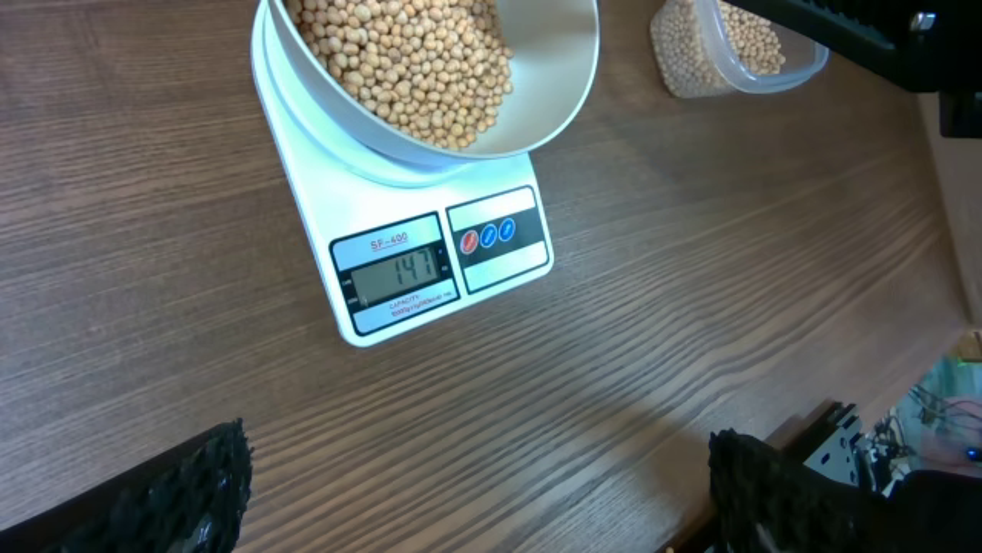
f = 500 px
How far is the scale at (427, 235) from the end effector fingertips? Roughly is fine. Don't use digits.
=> Eight inches.
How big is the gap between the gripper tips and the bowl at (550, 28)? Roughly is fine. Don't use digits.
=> Ten inches.
